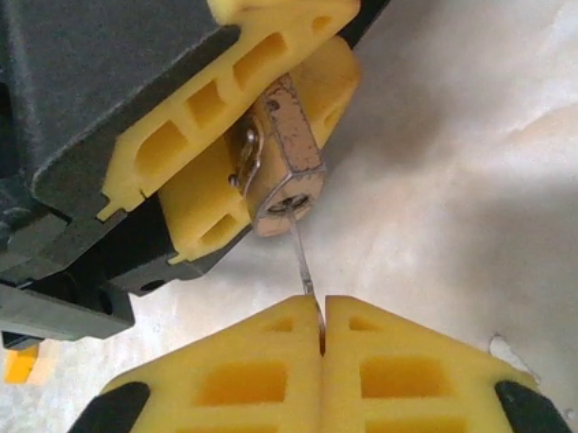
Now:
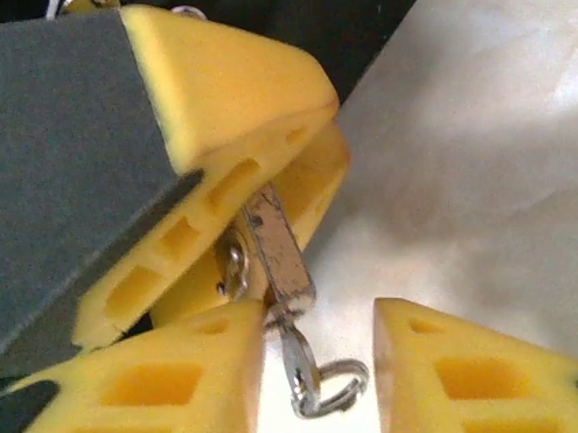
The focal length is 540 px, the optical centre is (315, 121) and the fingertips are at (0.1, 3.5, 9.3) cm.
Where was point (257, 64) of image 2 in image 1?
out of view
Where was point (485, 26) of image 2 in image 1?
out of view
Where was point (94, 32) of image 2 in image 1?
out of view
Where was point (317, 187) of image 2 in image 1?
[327, 100]
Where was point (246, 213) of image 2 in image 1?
[265, 97]
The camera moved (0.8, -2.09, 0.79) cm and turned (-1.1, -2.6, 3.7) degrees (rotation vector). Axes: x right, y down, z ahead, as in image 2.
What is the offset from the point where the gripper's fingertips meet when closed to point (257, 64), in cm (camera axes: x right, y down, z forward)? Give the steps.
In image 1: out of view, so can't triangulate
Depth by eye ≈ 9.7 cm
Right of the camera = (x − centre x) × depth ÷ focal length = (257 − 315) × 9.7 ÷ 540 = -1.0 cm
Down from the camera = (y − centre y) × depth ÷ focal length = (64 − 121) × 9.7 ÷ 540 = -1.0 cm
From the fingertips = (right, down, depth) − fingertips = (-1.0, -1.0, 9.7) − (0.1, 3.5, 9.3) = (-1.1, -4.5, 0.4) cm
Would the fingertips close on that exact spot? no
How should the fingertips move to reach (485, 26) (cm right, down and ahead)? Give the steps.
In image 1: out of view, so can't triangulate
Depth by eye ≈ 12.6 cm
Right of the camera = (x − centre x) × depth ÷ focal length = (485 − 315) × 12.6 ÷ 540 = 4.0 cm
Down from the camera = (y − centre y) × depth ÷ focal length = (26 − 121) × 12.6 ÷ 540 = -2.2 cm
From the fingertips = (right, down, depth) − fingertips = (4.0, -2.2, 12.6) − (0.1, 3.5, 9.3) = (3.9, -5.7, 3.3) cm
Would the fingertips close on that exact spot? no
